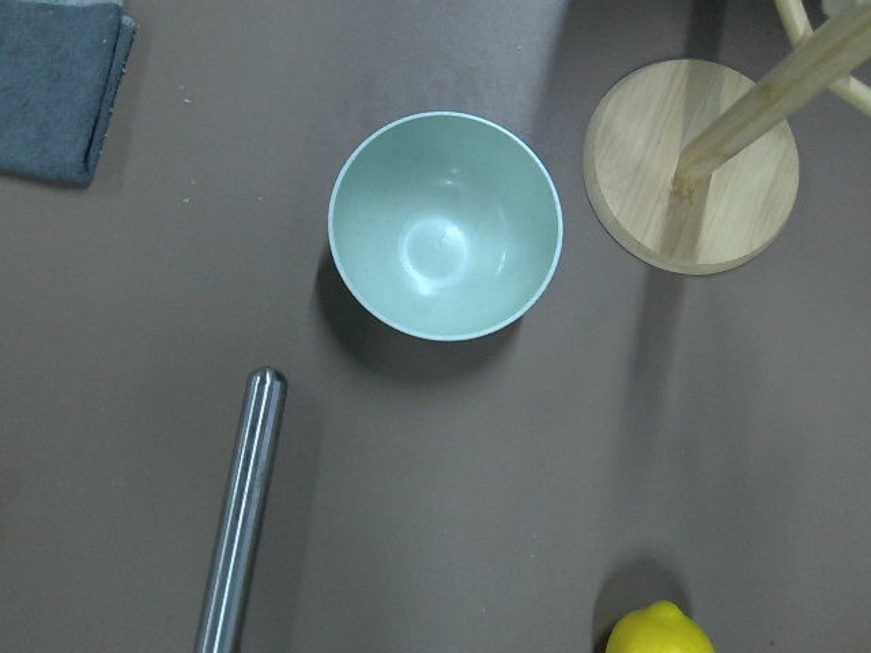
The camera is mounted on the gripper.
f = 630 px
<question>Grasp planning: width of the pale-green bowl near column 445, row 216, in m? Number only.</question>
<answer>0.13</answer>
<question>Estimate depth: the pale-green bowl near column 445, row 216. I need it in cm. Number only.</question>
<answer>40</answer>
